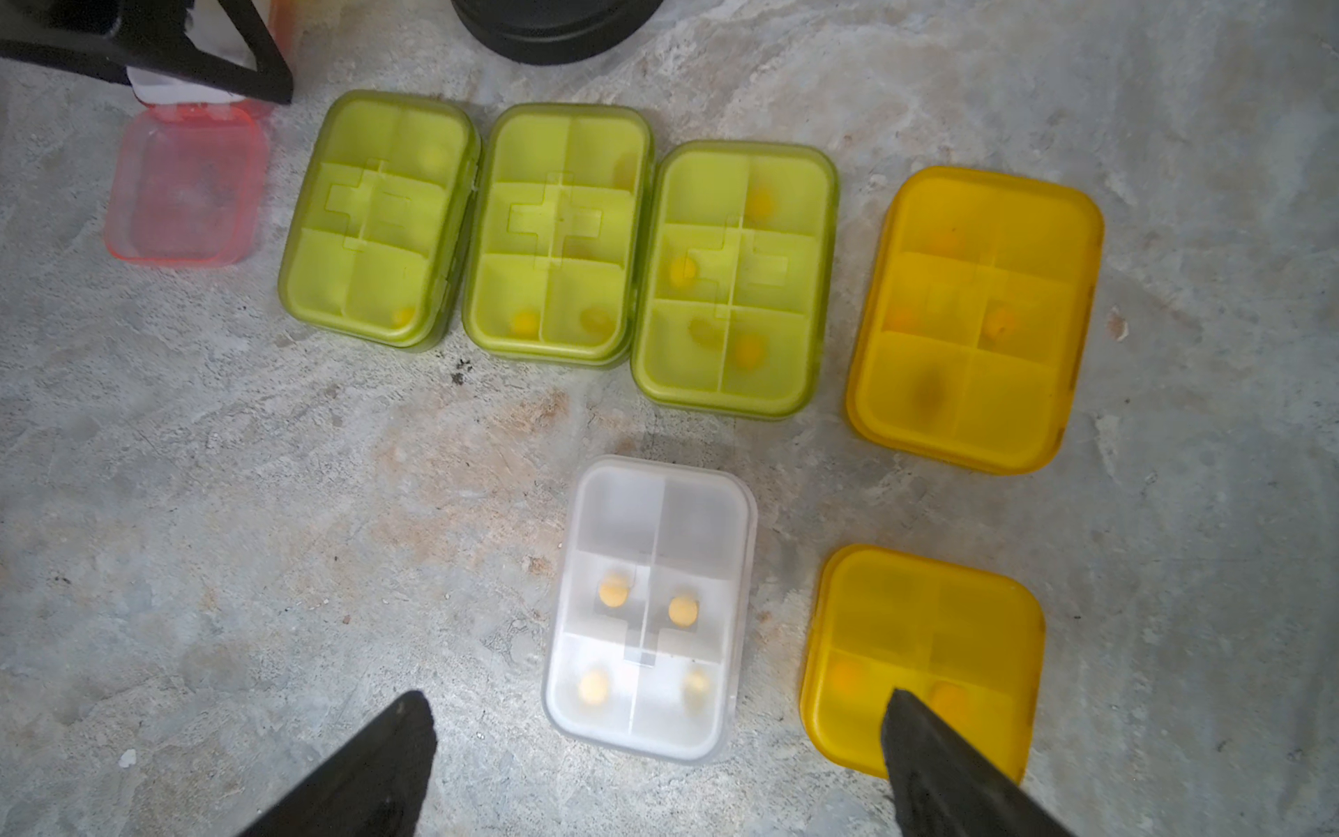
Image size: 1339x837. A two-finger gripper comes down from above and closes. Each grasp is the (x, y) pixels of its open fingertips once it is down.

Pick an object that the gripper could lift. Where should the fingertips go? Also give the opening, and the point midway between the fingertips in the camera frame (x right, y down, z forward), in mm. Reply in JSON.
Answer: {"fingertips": [[543, 578], [766, 620]], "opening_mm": 90, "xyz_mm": [1, 57, 187]}

